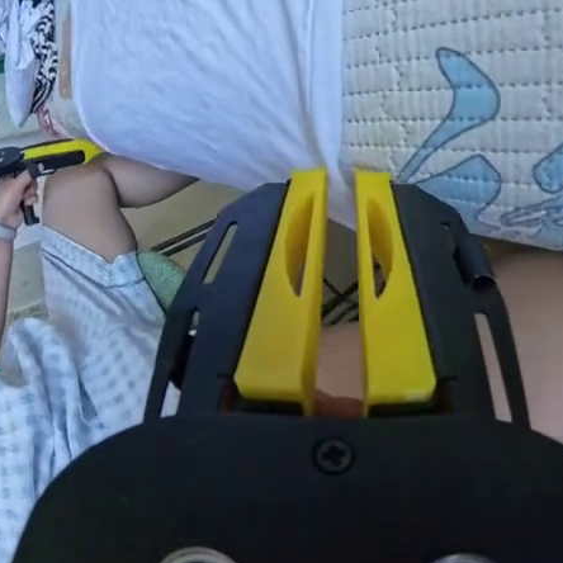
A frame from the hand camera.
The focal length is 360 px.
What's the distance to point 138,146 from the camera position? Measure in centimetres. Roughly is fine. 40
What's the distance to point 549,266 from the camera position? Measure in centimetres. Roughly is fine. 14
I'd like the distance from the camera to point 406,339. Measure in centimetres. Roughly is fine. 7
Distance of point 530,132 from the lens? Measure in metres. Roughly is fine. 0.11
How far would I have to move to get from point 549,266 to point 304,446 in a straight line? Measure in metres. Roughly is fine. 0.16
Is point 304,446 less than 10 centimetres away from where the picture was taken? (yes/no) yes
